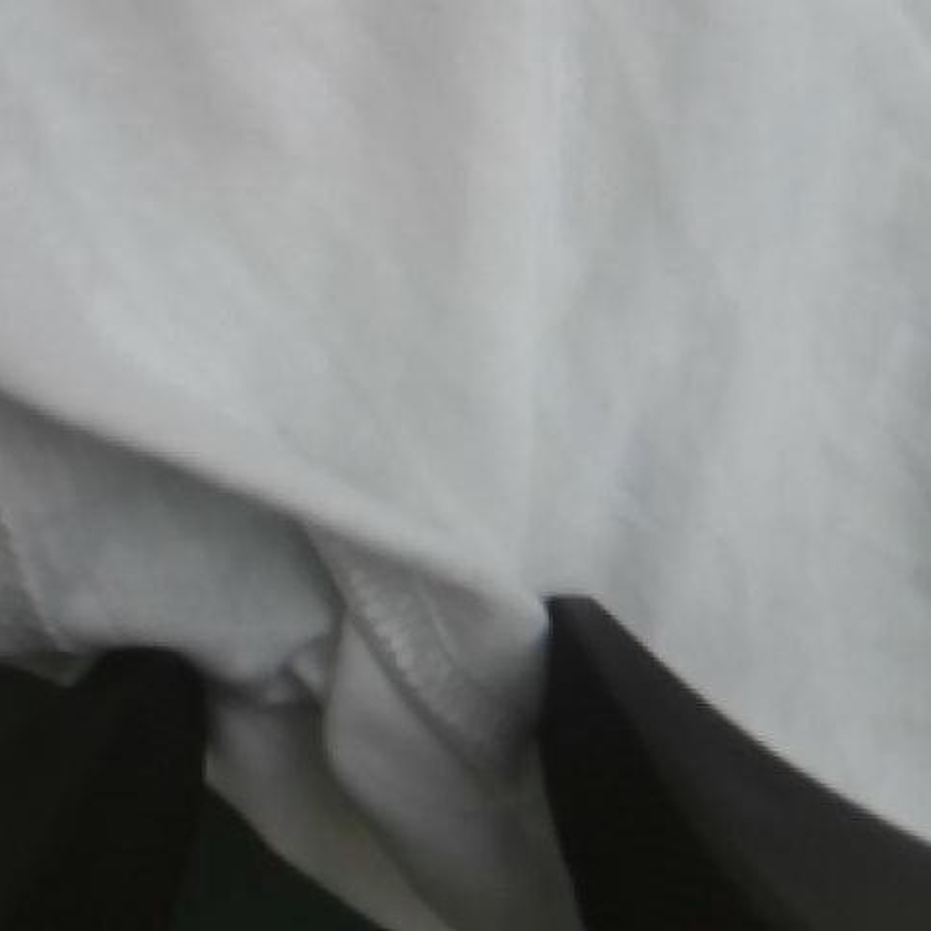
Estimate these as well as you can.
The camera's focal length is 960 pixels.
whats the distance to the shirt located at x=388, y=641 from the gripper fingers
From the end effector fingertips to the shirt located at x=388, y=641 it is 0.5 inches.
